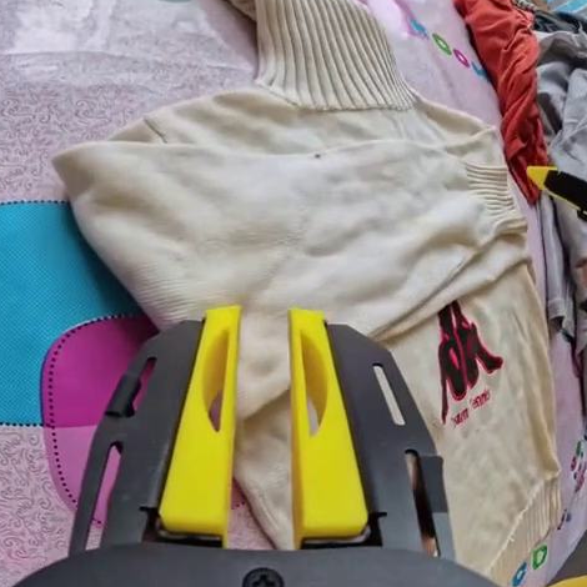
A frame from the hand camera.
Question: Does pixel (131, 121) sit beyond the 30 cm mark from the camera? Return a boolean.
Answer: false

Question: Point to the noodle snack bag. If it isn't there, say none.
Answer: none

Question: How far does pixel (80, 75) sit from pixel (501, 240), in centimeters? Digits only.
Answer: 42.6

